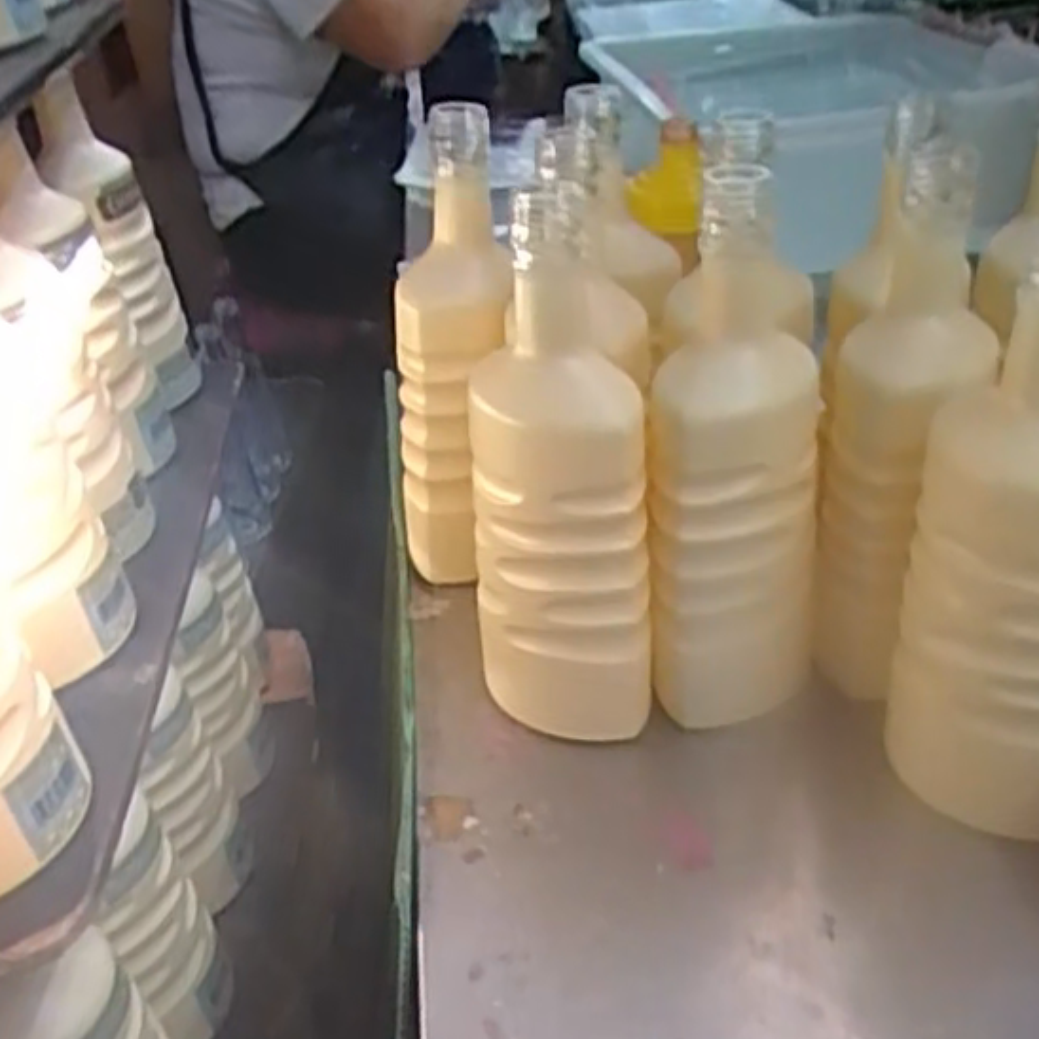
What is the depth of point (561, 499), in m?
0.533
